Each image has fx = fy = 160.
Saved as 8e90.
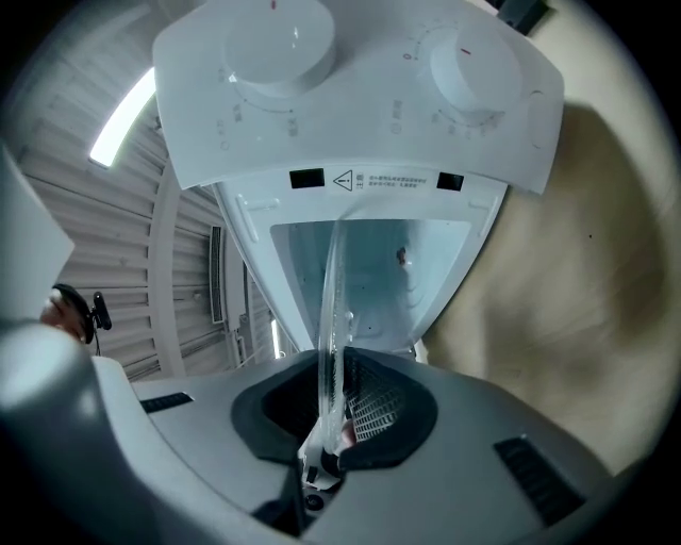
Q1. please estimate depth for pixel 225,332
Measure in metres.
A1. About 2.27 meters from the camera.

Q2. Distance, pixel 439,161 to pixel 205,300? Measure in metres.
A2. Approximately 2.89 meters.

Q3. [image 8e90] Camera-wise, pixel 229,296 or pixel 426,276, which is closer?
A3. It looks like pixel 426,276 is nearer.

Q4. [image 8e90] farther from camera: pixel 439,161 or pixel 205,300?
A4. Probably pixel 205,300.

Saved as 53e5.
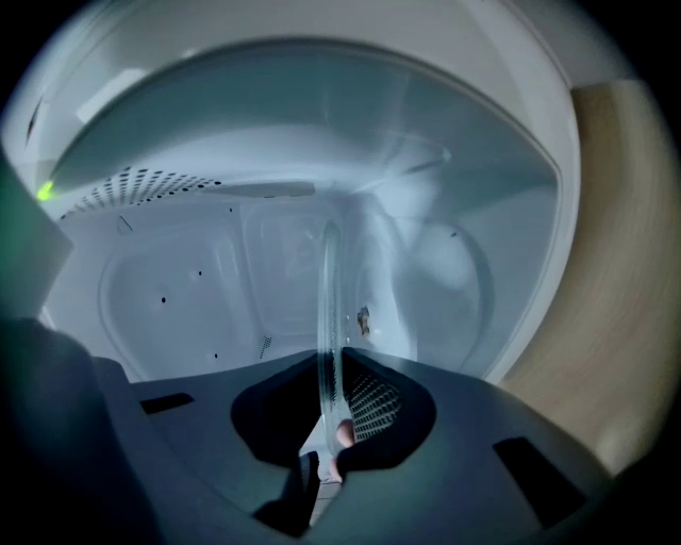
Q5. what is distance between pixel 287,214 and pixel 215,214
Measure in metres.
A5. Straight line: 0.11 meters.

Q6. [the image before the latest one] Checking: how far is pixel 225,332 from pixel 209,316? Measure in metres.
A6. That's roughly 0.41 meters.

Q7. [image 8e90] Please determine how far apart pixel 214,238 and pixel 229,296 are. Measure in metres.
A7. Straight line: 0.90 meters.

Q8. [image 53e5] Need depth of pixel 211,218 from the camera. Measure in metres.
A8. I'd estimate 0.17 meters.

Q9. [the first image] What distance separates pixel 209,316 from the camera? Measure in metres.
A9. Depth: 2.04 meters.

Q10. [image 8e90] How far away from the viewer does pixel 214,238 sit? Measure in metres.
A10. Its depth is about 1.97 meters.

